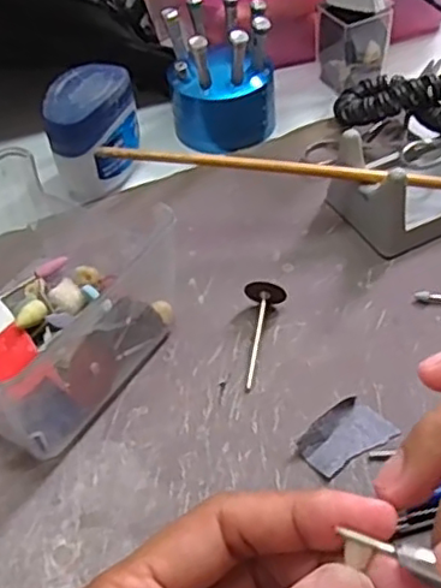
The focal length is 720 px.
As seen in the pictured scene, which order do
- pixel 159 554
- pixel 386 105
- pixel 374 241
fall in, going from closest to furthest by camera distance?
pixel 159 554, pixel 374 241, pixel 386 105

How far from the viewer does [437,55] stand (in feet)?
1.467

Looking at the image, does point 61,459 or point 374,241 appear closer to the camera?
point 61,459

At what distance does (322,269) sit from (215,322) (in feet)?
0.188

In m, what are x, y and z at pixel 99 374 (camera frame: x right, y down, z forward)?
(-0.047, 0.031, 0.280)

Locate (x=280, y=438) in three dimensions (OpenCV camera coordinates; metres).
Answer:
(0.023, 0.054, 0.275)

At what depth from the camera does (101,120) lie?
1.143ft

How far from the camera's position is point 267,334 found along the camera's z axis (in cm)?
30.8

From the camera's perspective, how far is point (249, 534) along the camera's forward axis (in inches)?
7.45

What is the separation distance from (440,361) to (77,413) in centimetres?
13.7

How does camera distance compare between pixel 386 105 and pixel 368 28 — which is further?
pixel 368 28

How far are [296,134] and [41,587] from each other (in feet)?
0.877

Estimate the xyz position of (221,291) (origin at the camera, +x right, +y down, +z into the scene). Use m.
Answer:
(0.001, -0.001, 0.327)

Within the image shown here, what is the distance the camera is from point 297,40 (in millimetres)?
454

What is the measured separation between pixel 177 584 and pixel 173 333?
135 millimetres

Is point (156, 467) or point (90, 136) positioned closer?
point (156, 467)

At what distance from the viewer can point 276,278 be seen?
0.330m

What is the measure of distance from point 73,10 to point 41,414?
0.219m

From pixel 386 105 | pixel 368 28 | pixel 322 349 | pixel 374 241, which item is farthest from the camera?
pixel 368 28

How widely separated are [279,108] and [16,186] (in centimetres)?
17.9

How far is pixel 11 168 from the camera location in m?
0.313

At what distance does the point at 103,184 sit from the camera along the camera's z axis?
0.381 metres

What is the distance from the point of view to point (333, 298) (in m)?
0.319
